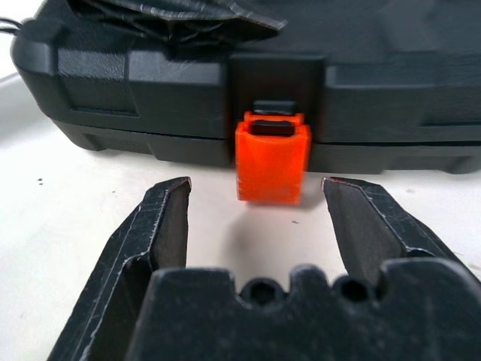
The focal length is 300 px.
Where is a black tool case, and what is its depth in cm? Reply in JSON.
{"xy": [381, 74], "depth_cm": 9.5}
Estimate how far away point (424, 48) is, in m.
0.098
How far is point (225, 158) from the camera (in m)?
0.132
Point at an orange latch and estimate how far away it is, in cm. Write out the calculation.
Pixel: (273, 143)
Edges: (236, 157), (307, 159)
Size in pixels = √((307 - 236)² + (159 - 157)²) = 71 px
Physical size ≈ 2.6 cm
Depth = focal length · physical size / size in pixels = 300 · 2.6 / 71 = 11.0 cm
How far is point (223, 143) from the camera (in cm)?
12.3
